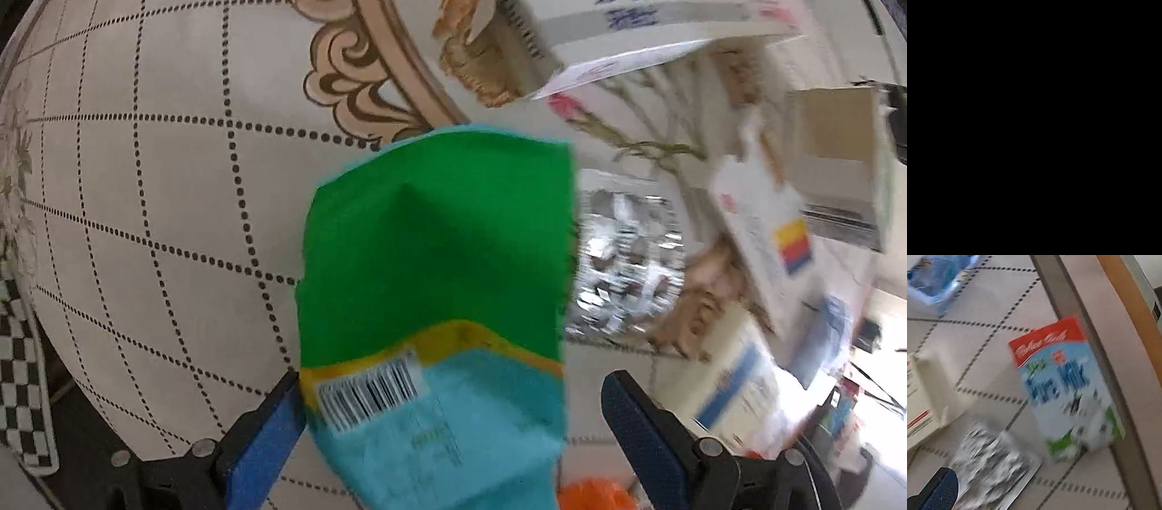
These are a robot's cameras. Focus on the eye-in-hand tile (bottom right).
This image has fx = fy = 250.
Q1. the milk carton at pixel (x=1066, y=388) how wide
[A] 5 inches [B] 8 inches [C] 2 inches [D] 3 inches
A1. C

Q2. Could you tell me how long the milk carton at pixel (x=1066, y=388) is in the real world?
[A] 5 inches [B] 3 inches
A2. B

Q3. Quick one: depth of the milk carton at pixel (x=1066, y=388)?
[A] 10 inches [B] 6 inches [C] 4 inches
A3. B

